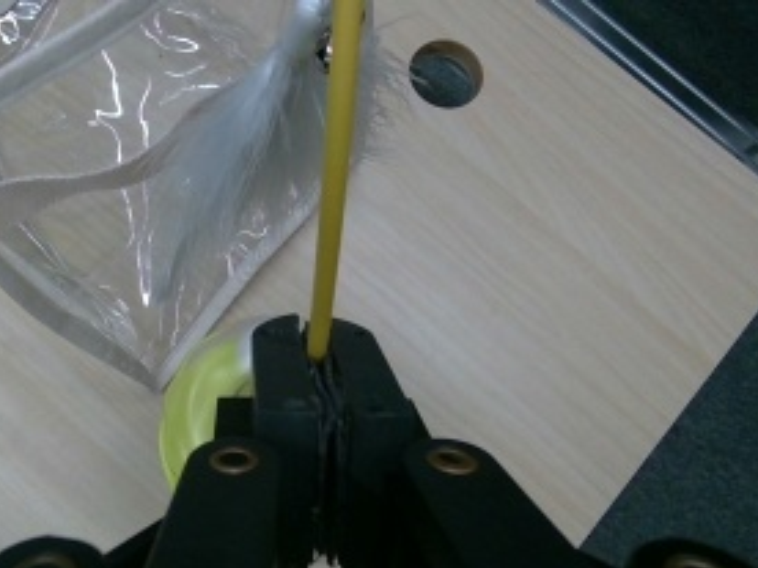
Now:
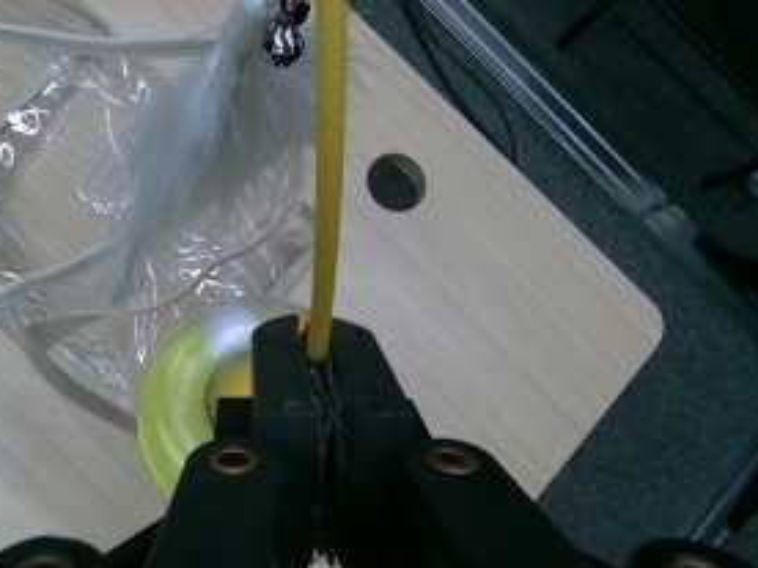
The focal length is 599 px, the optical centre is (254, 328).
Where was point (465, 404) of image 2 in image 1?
[550, 336]
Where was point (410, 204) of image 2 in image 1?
[465, 98]
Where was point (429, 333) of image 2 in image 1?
[499, 250]
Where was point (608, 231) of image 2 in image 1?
hidden
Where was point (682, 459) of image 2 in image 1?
out of view
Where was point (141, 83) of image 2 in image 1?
out of view
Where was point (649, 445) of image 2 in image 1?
out of view
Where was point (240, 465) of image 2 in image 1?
on the gripper
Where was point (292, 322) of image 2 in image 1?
on the gripper
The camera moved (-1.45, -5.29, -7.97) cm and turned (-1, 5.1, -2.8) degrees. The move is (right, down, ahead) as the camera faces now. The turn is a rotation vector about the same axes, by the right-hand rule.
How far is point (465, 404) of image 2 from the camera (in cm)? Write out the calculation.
Same point in image 1: (550, 336)
Lens distortion: small
With the camera's turn undone = (550, 336) rotated by (1, -5.1, 2.8) degrees = (486, 338)
Disparity in y = 338 − 404 = -66 px
Pixels from centre = 338 − 328 = 10 px
Depth = (focal length × move down − pixels from centre × move ahead) ÷ disparity = (599 × (-5.29) − 10 × (-7.97)) ÷ (-66) = (-3168.71 − (-79.7)) ÷ (-66) = -3089.01 ÷ (-66) = 46.8 cm
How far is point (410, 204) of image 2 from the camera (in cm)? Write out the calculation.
Same point in image 1: (465, 98)
Lens distortion: small
With the camera's turn undone = (465, 98) rotated by (1, -5.1, 2.8) degrees = (419, 102)
Disparity in y = 102 − 204 = -102 px
Pixels from centre = 102 − 328 = -226 px
Depth = (focal length × move down − pixels from centre × move ahead) ÷ disparity = (599 × (-5.29) − (-226) × (-7.97)) ÷ (-102) = (-3168.71 − 1801.22) ÷ (-102) = -4969.93 ÷ (-102) = 48.7 cm
